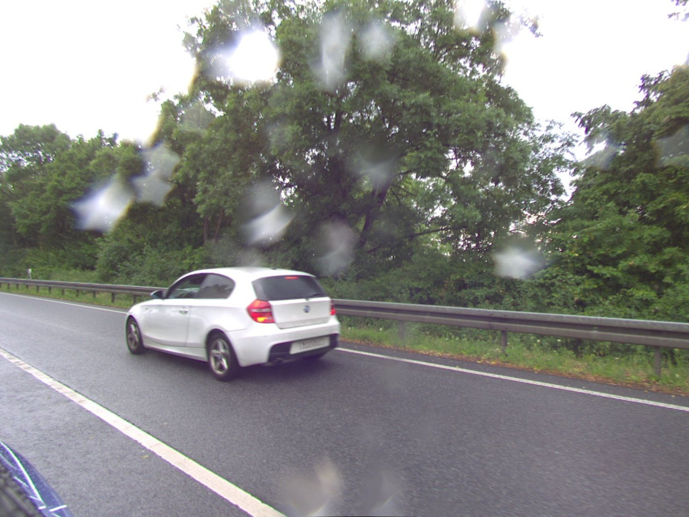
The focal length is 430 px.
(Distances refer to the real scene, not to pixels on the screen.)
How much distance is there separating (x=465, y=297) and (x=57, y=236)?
114 ft

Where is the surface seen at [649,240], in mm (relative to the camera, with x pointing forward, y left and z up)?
(8262, -6051, 349)

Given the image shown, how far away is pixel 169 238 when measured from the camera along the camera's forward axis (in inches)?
917

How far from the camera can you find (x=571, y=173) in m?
10.2

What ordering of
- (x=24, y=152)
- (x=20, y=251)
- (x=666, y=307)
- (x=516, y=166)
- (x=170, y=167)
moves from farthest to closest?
(x=20, y=251) → (x=24, y=152) → (x=170, y=167) → (x=516, y=166) → (x=666, y=307)

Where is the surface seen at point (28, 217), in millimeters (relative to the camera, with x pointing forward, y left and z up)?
(33797, 23975, 2999)

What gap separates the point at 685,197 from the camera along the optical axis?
7.54 metres

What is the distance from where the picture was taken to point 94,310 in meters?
14.8

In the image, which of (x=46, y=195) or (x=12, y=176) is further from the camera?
(x=12, y=176)

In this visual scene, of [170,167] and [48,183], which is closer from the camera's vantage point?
[170,167]

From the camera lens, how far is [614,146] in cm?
913

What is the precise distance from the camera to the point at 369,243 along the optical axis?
13.5 metres

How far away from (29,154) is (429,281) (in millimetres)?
35642

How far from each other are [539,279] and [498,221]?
2.21 meters

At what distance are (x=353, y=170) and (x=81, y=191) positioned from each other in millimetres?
23120

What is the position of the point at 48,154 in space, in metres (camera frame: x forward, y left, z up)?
(33.98, 22.62, 7.80)

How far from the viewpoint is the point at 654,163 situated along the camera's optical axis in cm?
934

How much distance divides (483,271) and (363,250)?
16.4ft

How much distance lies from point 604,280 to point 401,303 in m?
6.08

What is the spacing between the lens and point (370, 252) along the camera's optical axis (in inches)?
549

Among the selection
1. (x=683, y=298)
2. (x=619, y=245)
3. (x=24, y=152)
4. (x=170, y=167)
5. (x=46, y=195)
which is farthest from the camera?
(x=24, y=152)

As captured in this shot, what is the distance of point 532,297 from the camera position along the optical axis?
887 centimetres
